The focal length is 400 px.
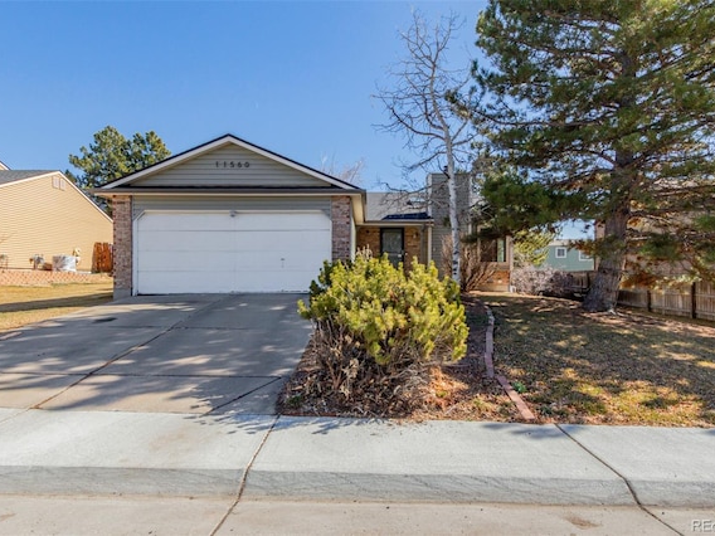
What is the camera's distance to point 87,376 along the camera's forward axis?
4973 millimetres

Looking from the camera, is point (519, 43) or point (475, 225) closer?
point (519, 43)

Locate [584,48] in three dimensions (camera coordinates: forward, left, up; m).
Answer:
(7.73, -4.50, 4.34)

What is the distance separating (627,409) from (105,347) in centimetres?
692

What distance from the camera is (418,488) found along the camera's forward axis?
2844 mm

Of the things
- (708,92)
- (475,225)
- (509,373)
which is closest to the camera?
(509,373)

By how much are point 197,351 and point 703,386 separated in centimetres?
666

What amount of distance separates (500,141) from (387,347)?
21.0 feet

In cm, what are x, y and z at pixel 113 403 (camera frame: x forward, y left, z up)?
(426, 255, -142)

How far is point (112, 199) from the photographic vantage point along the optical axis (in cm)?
1112

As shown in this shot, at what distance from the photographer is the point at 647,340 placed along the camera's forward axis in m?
6.53

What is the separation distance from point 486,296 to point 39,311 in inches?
471

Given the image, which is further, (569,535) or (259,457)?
(259,457)

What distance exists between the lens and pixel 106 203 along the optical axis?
38.5m

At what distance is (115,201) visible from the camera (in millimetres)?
10954

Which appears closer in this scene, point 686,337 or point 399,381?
point 399,381

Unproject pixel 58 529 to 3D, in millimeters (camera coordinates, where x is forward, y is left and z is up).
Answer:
(2526, 1850, -1621)

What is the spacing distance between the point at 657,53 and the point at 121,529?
31.5ft

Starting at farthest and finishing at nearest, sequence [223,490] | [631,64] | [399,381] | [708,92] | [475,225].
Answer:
[475,225] → [631,64] → [708,92] → [399,381] → [223,490]

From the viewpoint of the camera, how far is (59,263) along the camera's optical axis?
21684 millimetres

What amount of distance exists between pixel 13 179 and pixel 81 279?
6.40 m

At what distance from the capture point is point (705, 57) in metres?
6.52

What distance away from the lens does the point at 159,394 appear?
4471 mm
